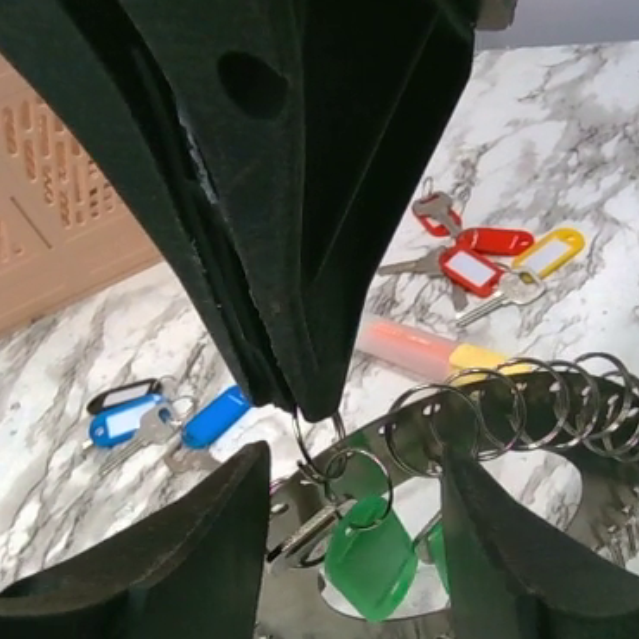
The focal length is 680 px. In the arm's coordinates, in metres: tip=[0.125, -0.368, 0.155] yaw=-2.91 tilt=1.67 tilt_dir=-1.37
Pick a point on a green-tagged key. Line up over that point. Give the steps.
Green-tagged key: pixel (370, 555)
Where the gripper would land: (355, 460)
Offset right in the image ≈ -0.005 m, ignoring height (the point only appears right of the landing spot because of the viewpoint)
Offset up in the image ≈ -0.006 m
Image right, in the arm's axes = (cos(yaw), sin(yaw)) = (cos(-2.91), sin(-2.91)) = (-0.973, -0.230)
Image up, in the arm's axes = (-sin(yaw), cos(yaw)) = (0.230, -0.973)
Move = offset right × image right + offset up × image up = -0.005 × (-0.973, -0.230) + (-0.006) × (0.230, -0.973) = (0.003, 0.007) m
New position = tip + move = (0.125, -0.368) + (0.003, 0.007) = (0.128, -0.361) m
Length of the move = √(0.003² + 0.007²) = 0.008 m
Lined up before moving (within 0.02 m)? 0.008 < 0.02, so yes
